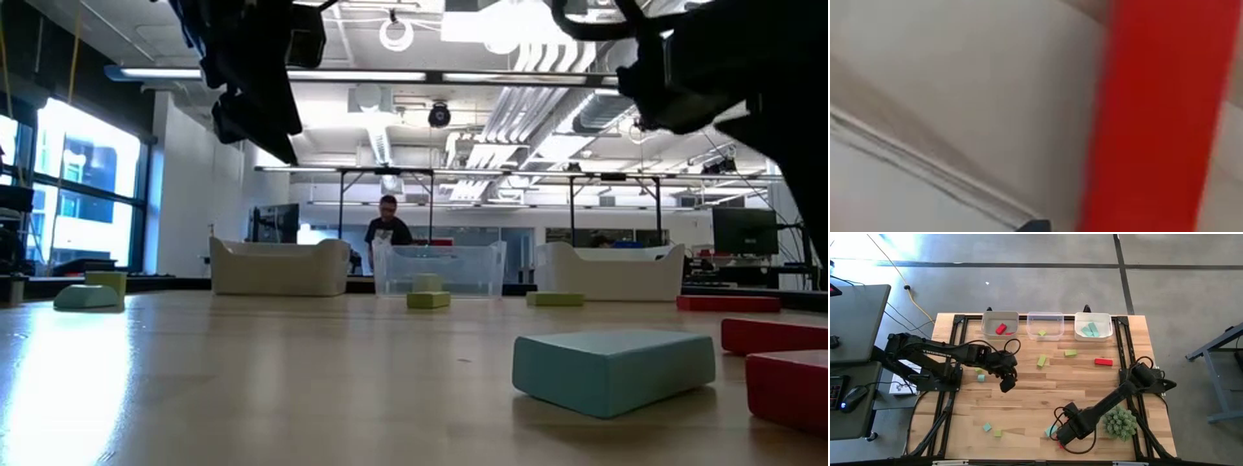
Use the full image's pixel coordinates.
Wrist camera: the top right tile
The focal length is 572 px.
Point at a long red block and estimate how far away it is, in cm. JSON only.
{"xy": [1156, 143], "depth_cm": 11.8}
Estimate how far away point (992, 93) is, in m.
0.12
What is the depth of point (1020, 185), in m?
0.13
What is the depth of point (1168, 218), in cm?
12.4
